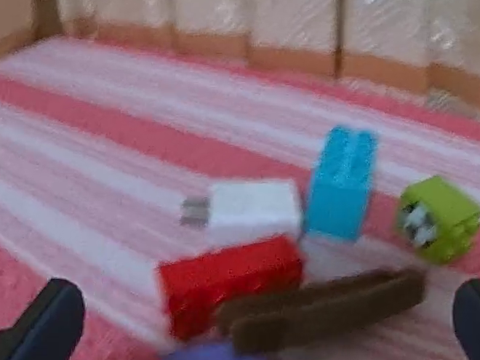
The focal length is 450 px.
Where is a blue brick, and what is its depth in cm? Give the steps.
Pixel: (342, 182)
Edges: (311, 177), (372, 189)
Size in the image = sqrt((372 - 311)^2 + (189 - 177)^2) = 62 px
Actual size: about 3.3 cm
Distance = focal length * actual size / size in the image = 450 * 3.3 / 62 = 24.0 cm
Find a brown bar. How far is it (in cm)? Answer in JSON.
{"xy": [324, 309], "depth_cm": 16.6}
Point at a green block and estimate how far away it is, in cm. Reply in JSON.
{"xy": [439, 218], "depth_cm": 22.3}
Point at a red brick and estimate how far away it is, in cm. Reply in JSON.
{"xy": [229, 291], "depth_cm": 17.8}
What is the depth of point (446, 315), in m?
0.201
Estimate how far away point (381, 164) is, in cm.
32.4
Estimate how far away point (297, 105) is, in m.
0.399
